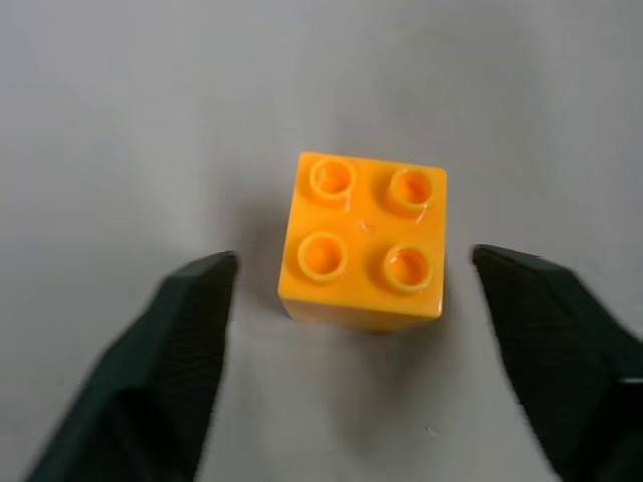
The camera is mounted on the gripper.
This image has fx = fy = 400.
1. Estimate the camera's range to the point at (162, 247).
~11.7cm
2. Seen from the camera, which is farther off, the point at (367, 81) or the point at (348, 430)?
The point at (367, 81)
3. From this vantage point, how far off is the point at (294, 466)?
~9.7cm
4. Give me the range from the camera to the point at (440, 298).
~8.3cm
